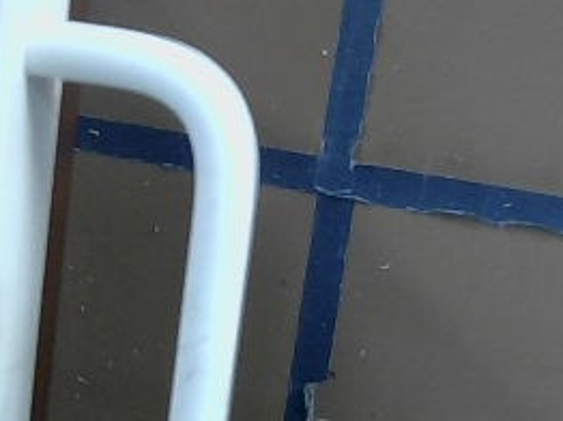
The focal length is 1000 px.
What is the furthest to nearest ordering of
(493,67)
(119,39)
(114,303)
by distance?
(114,303), (493,67), (119,39)

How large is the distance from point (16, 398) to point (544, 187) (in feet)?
0.486

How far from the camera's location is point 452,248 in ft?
0.823

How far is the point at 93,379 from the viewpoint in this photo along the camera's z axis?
280 mm

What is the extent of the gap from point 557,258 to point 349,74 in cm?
6.8

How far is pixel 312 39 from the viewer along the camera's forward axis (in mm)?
254

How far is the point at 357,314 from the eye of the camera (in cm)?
25.9

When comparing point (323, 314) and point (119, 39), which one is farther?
point (323, 314)

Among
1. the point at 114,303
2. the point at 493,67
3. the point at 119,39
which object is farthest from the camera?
the point at 114,303

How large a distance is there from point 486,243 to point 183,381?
0.452 feet

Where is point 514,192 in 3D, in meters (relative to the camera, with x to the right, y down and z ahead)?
(0.057, -0.004, 0.245)

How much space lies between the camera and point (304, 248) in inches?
10.25

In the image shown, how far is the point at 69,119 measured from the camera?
157 mm

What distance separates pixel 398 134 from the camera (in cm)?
25.1

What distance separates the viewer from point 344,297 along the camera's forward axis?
25.9 centimetres

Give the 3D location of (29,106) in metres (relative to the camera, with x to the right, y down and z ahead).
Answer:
(-0.034, -0.014, 0.131)

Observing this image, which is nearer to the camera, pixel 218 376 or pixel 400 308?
pixel 218 376

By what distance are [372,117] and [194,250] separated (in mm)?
135

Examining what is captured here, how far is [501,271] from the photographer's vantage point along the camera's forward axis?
24.8 cm

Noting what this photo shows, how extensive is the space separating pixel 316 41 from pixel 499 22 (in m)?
0.045

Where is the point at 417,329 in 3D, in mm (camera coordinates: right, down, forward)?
(34, 30, 255)

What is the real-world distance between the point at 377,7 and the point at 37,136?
5.28 inches
